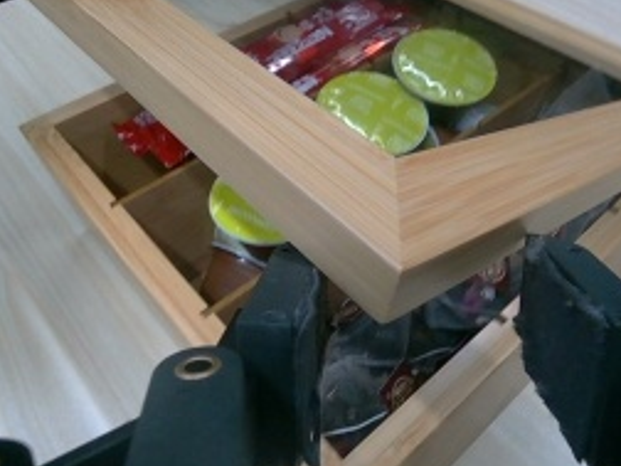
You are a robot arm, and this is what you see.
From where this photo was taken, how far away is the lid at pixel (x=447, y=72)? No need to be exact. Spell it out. Twenty-seven centimetres
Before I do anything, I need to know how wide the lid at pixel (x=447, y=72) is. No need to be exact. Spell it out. Five centimetres
